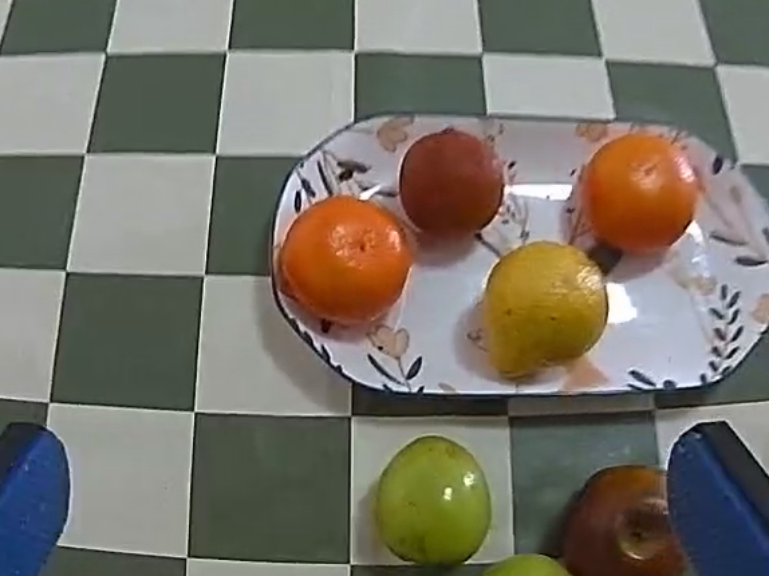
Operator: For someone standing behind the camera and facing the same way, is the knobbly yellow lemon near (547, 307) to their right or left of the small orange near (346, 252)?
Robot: right
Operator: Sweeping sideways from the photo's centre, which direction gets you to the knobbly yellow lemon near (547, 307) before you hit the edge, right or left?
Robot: right
